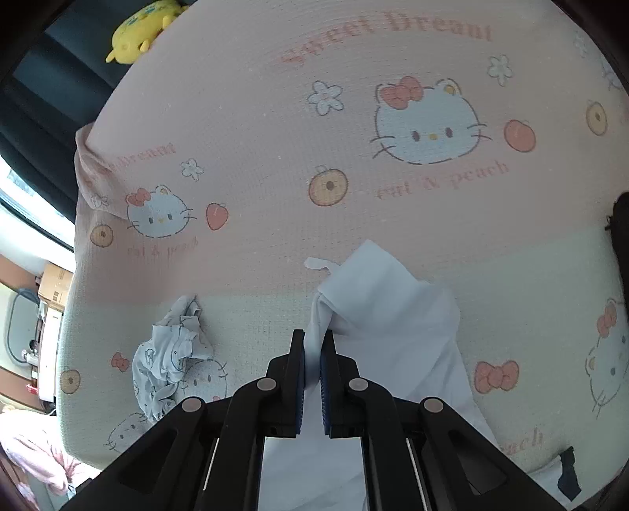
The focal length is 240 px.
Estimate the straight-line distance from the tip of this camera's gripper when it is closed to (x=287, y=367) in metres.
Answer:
0.038

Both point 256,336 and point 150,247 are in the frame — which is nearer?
point 256,336

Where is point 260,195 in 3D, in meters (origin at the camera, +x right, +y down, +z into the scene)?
(-0.103, -0.143, 0.440)

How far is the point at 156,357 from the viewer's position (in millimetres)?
318

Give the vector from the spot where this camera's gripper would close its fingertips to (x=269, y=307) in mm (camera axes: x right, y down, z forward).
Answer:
(-68, 17, 224)

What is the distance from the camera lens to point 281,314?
13.27 inches

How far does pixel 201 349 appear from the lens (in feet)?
1.147

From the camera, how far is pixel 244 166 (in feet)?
1.342

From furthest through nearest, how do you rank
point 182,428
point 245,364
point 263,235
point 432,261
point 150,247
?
point 150,247 → point 263,235 → point 245,364 → point 432,261 → point 182,428

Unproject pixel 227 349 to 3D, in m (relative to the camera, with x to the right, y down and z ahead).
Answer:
(-0.140, 0.126, 0.359)

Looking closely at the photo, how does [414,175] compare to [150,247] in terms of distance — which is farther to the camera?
[150,247]

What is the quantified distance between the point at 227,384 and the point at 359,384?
32.3 cm

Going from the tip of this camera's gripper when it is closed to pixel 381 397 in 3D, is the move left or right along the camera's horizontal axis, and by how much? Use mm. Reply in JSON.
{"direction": "right", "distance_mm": 22}

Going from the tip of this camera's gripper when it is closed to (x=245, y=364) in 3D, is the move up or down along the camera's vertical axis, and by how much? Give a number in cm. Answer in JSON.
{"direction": "down", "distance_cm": 10.2}

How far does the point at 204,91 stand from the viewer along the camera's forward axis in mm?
286

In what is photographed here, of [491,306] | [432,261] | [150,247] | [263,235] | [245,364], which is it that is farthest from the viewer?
[150,247]

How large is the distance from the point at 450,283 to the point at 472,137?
241mm

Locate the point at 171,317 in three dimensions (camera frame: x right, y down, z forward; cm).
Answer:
(-25.4, 8.3, 37.5)

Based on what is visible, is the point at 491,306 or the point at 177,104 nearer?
the point at 491,306

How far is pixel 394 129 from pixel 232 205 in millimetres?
344

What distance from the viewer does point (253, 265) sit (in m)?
0.401

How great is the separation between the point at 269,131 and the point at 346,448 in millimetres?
454

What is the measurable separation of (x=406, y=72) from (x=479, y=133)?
0.485 ft

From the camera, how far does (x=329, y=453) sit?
209 mm

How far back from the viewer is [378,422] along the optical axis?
2.39 inches

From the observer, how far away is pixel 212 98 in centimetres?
29.8

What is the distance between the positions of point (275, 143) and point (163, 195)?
31.2 cm
